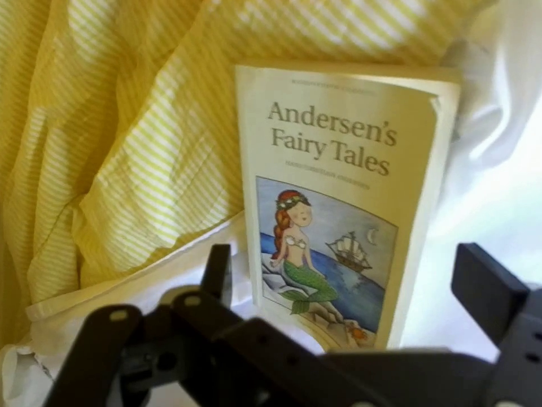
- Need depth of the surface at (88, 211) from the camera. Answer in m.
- 0.405 m
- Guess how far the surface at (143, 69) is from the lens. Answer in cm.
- 35.3 cm
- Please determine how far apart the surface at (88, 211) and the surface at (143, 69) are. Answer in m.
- 0.150 m
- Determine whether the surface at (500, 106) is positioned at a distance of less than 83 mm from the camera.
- no
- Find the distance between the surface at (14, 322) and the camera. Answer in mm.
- 749 mm
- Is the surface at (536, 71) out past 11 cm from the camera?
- yes
